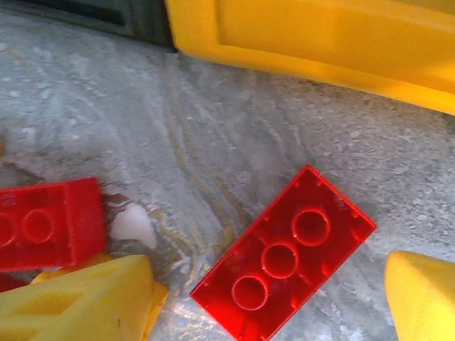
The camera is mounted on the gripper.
Query: How far should the end effector advance along its axis to be level with the yellow bin seen at x=347, y=31 in millimetres?
Result: 24
Query: gripper axis vs the red brick seen at x=285, y=258: inside 35 mm?
Result: Yep
Query: Shift needed to aim at the yellow bin seen at x=347, y=31, excluding any forward motion in millimetres? Positive means right and up.
Result: [21, 63]
Query: Report the depth value at the red brick seen at x=285, y=258. In millimetres, please.
Result: 115
